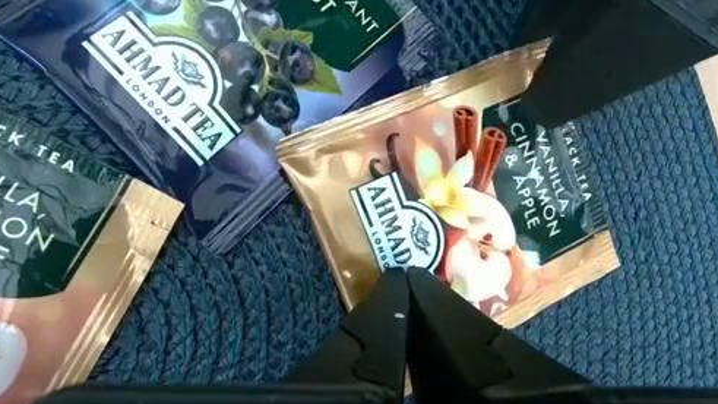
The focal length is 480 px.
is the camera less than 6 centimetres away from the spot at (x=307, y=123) no
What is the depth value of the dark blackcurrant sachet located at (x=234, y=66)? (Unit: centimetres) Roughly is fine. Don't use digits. eleven centimetres
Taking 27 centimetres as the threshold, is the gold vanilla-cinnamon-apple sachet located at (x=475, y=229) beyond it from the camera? no
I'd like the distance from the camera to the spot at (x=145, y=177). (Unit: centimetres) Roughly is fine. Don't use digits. ten centimetres
